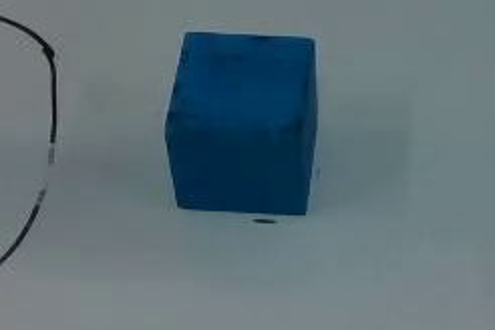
Query: Not the length, the width: how wide is the blue cube? Tell me briefly.
Result: About 0.055 m.
Query: Report the point-to-point distance between the blue cube @ [244, 123] and the circle @ [47, 159]. Answer in a sentence.
Result: It comes to 0.101 m.
